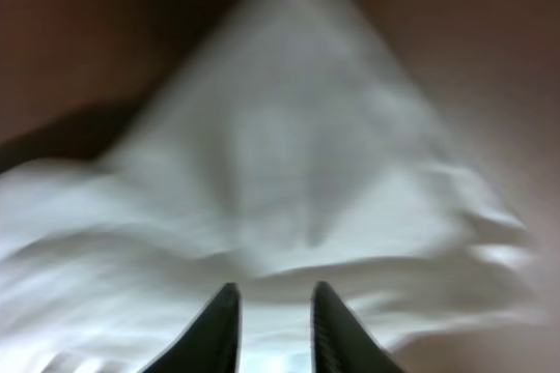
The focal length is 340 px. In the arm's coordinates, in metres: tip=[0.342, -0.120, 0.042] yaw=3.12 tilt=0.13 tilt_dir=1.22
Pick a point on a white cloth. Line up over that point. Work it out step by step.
White cloth: at (283, 182)
Going straight down, the gripper lands at: (283, 201)
Gap right in the image ≈ 0.000 m
Gap up in the image ≈ 0.009 m
Image right, in the arm's axes = (cos(yaw), sin(yaw)) = (cos(3.12), sin(3.12)) = (-1.000, 0.022)
Image up, in the arm's axes = (-sin(yaw), cos(yaw)) = (-0.022, -1.000)
Move = gap right × image right + gap up × image up = 0.000 × (-1.000, 0.022) + 0.009 × (-0.022, -1.000) = (0.000, -0.009) m
Goal = tip + move = (0.342, -0.120) + (0.000, -0.009) = (0.342, -0.129) m
Distance to move = √(0.000² + (-0.009)²) = 0.009 m
Lined up before moving (within 0.02 m)? 0.009 < 0.02, so yes
